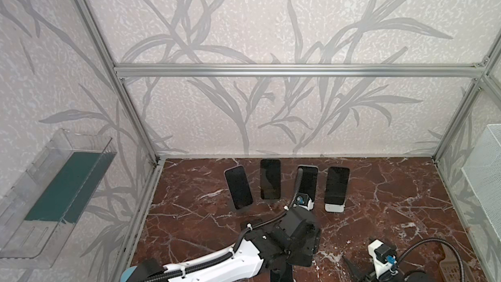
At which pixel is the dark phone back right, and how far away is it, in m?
(334, 196), 1.047 m
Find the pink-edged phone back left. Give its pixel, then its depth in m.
(236, 177), 0.991 m
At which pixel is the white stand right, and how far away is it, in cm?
(329, 207), 107.5 cm
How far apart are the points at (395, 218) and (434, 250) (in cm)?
16.0
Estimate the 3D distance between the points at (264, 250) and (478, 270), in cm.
75.3
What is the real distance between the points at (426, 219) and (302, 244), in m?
0.564
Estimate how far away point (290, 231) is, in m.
0.630
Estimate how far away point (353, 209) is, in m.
1.083
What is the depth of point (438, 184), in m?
1.167
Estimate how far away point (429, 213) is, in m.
1.075
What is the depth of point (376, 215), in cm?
106.8
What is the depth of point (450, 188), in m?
1.206
